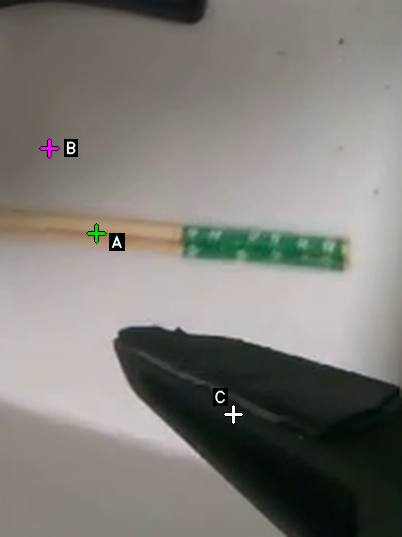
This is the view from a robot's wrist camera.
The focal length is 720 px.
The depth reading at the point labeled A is 13.6 inches.
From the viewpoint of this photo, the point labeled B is 13.4 inches away.
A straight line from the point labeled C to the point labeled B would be 10.2 inches long.
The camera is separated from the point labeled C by 4.1 inches.
